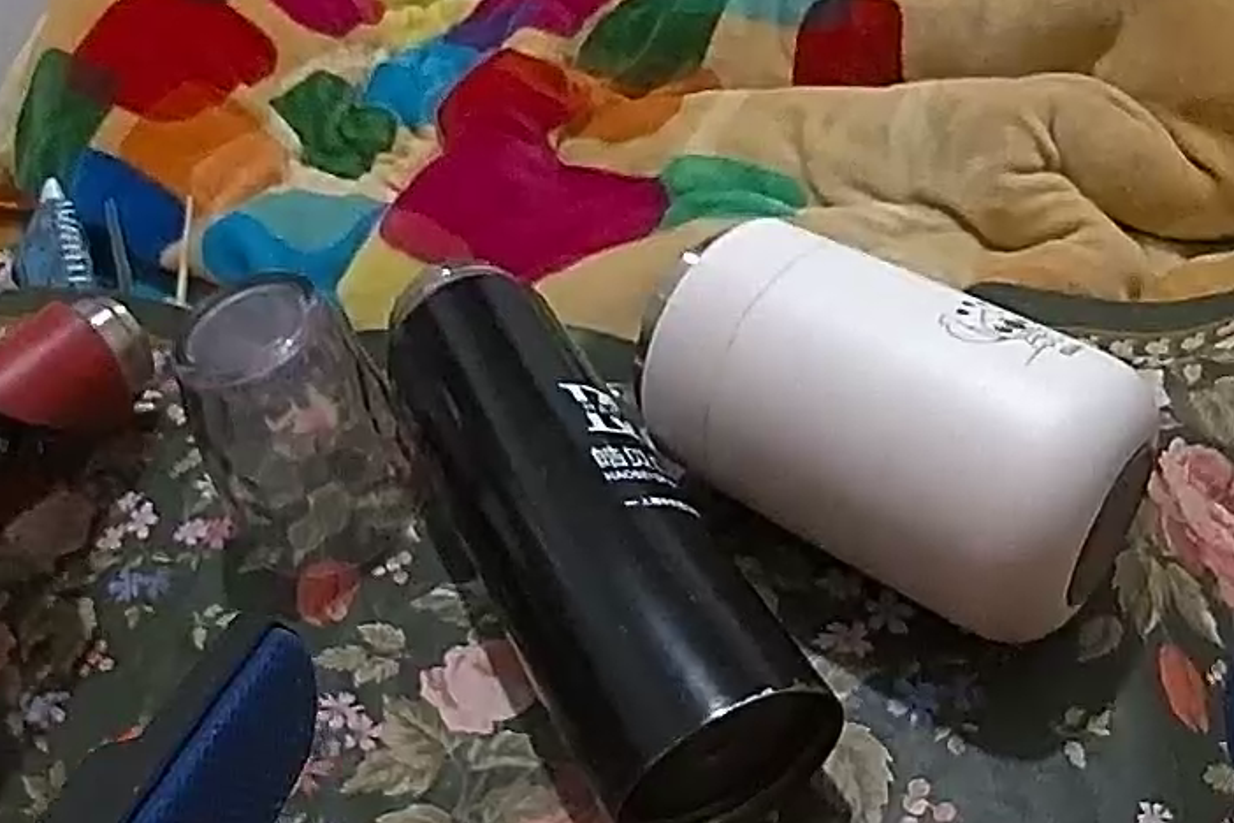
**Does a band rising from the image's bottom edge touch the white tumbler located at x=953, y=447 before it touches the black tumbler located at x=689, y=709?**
no

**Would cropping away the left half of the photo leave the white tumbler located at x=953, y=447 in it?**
yes

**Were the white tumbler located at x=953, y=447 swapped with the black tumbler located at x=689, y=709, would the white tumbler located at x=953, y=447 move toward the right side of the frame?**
no

